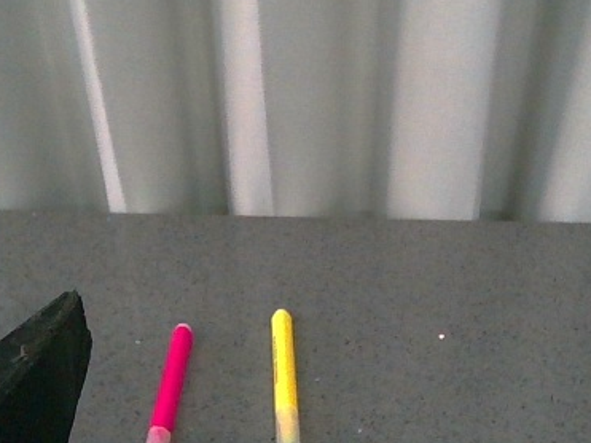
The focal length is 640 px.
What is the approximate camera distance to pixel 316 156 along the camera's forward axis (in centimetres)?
63.8

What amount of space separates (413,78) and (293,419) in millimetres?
318

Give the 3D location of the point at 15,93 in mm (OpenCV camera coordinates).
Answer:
(-283, -129, 625)

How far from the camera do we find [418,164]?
62.7 centimetres

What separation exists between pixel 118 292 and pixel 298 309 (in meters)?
0.16

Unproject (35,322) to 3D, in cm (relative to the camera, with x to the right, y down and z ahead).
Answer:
(-3.6, 1.4, 8.9)

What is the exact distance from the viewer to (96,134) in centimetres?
62.3

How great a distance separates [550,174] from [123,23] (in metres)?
0.44

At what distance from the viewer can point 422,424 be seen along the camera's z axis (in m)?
0.44

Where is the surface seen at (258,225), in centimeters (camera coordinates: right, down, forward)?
(-3.7, 0.3, 64.7)

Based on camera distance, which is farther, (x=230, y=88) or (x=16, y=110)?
(x=16, y=110)

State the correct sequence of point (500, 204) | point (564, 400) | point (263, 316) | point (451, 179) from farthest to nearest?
point (500, 204) > point (451, 179) > point (263, 316) > point (564, 400)

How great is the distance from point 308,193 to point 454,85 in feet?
0.61

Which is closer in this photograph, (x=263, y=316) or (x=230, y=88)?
(x=263, y=316)

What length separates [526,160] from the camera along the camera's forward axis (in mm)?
659

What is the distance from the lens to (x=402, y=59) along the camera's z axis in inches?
22.59

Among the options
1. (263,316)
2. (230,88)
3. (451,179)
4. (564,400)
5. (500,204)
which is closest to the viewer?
(564,400)

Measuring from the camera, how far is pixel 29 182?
68.5 centimetres

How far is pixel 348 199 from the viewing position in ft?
2.27

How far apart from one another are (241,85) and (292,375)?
10.28 inches

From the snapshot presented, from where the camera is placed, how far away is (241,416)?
44.6cm

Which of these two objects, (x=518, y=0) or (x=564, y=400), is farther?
(x=518, y=0)

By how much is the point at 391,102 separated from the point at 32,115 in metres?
0.37
